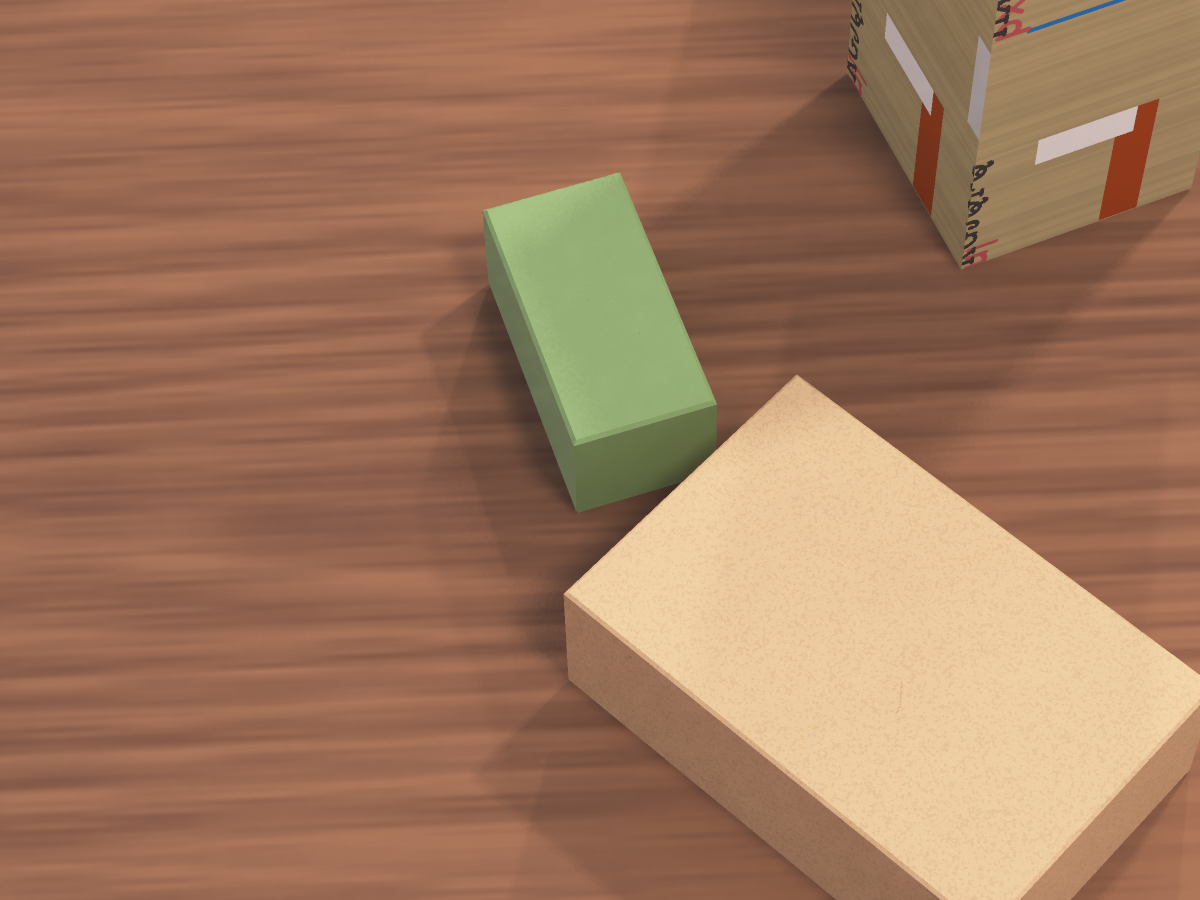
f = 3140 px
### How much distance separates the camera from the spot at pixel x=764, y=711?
689 mm.

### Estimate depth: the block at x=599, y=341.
754 mm.

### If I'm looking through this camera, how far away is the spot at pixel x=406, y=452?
777 mm.

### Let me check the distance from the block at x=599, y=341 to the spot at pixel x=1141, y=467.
138 mm.

